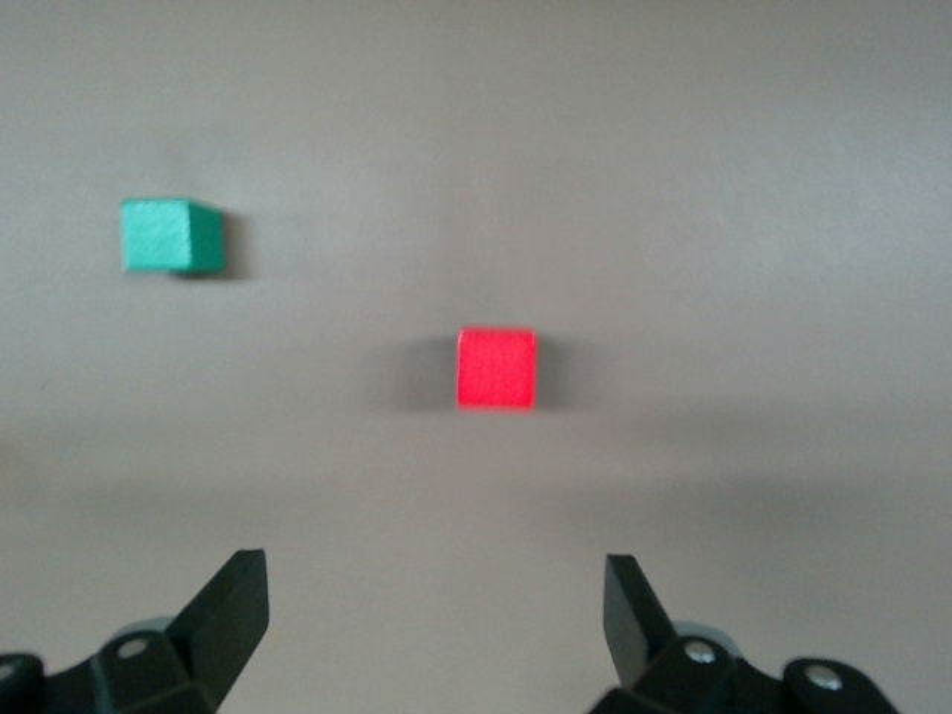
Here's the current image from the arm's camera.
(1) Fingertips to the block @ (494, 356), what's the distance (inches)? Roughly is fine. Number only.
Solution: 10
